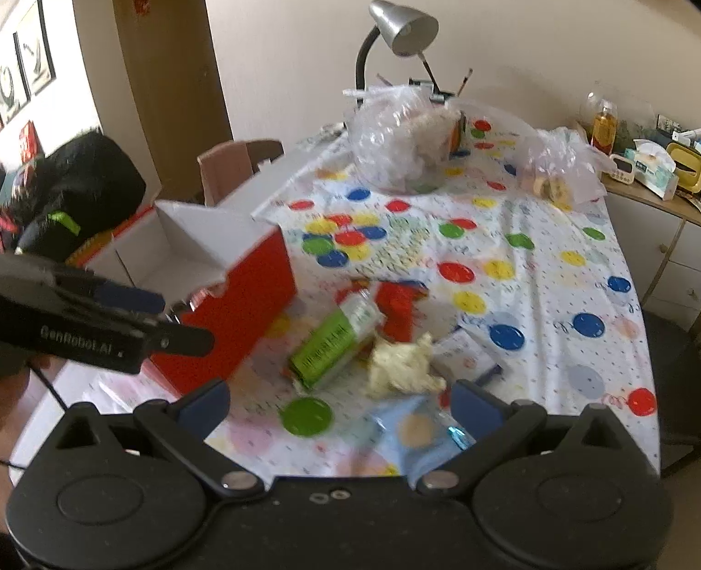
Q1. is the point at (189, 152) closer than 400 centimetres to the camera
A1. Yes.

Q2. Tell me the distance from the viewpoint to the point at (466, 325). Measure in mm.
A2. 368 millimetres.

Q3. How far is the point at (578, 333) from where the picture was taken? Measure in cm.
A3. 33.9 centimetres.

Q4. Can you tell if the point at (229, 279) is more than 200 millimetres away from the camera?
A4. Yes.

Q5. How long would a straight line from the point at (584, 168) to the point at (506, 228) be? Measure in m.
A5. 0.198 metres.

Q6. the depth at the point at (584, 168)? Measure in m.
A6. 0.465 metres.

